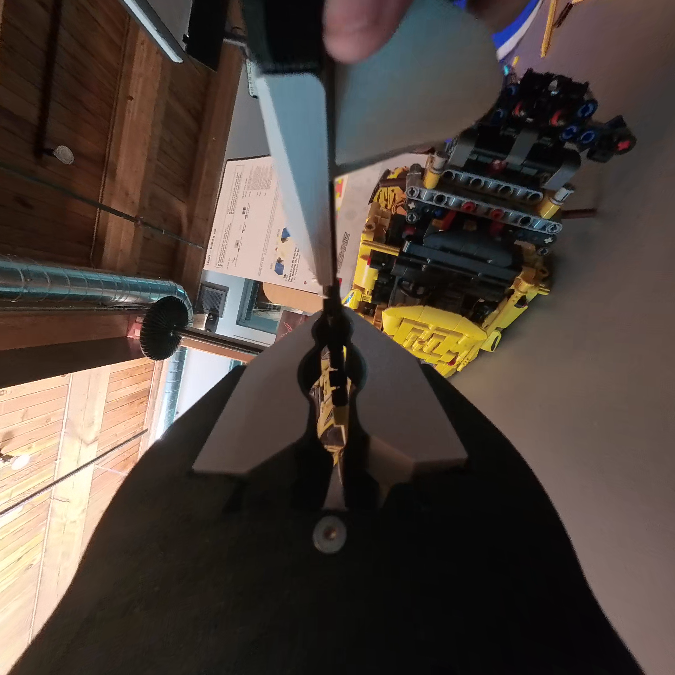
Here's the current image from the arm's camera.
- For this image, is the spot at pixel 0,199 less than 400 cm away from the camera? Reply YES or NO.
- YES.
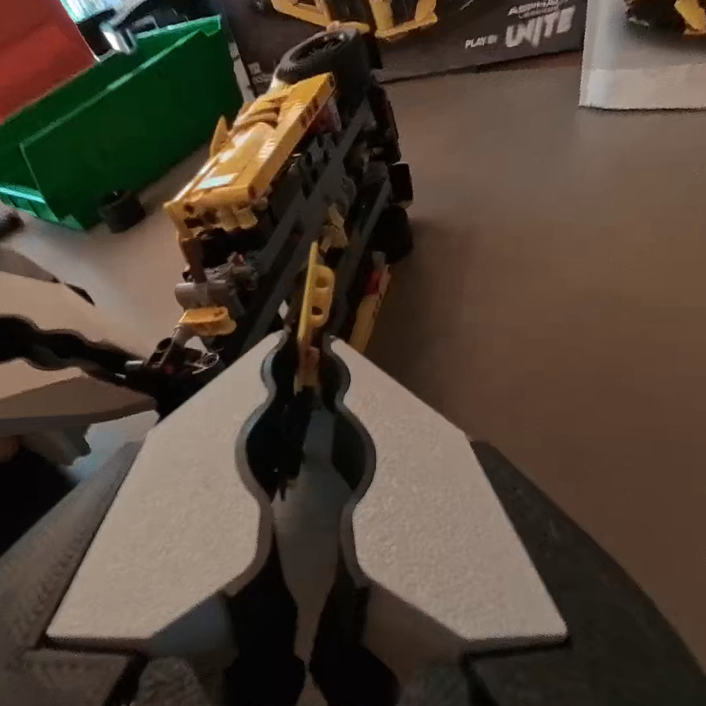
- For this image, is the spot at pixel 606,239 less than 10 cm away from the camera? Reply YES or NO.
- NO.
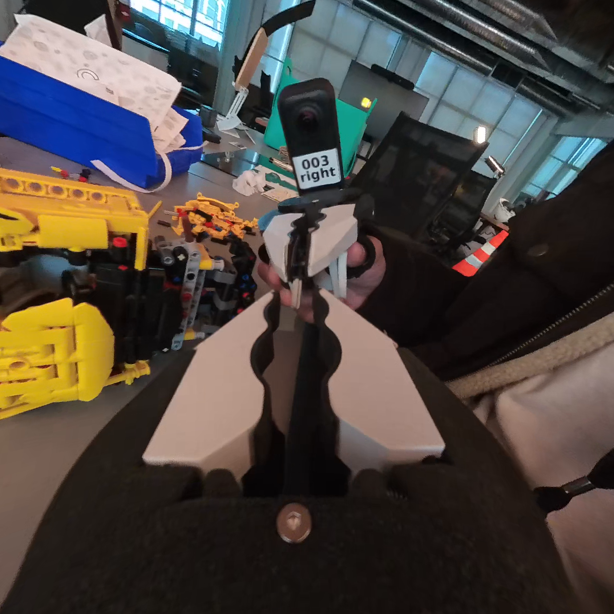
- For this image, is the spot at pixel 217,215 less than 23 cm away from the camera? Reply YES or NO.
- NO.
